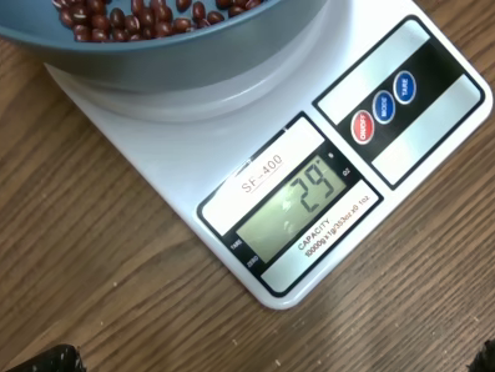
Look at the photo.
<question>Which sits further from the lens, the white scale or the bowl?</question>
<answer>The white scale</answer>
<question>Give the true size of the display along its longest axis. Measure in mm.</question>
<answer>50 mm</answer>
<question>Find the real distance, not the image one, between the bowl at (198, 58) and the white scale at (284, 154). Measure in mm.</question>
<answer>70 mm</answer>
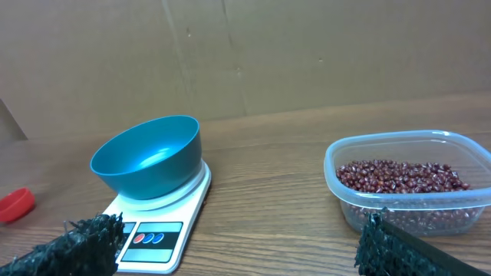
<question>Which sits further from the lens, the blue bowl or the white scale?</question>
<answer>The blue bowl</answer>
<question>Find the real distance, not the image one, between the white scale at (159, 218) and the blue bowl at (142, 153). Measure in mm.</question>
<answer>146 mm</answer>
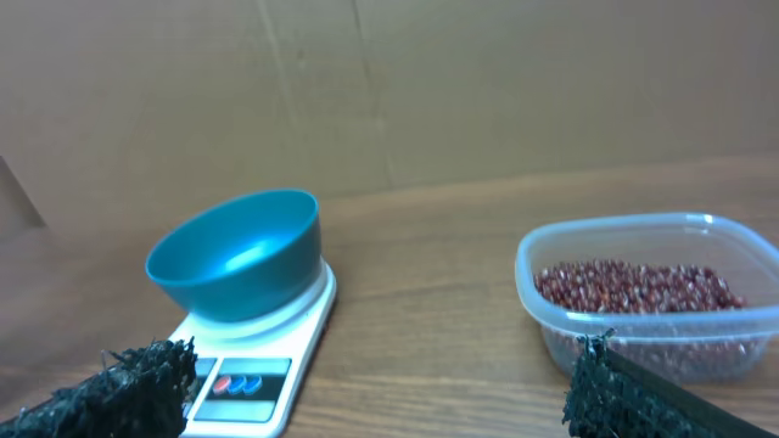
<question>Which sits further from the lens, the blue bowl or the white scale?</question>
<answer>The blue bowl</answer>
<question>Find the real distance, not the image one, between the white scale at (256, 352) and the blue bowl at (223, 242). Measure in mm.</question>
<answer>152 mm</answer>
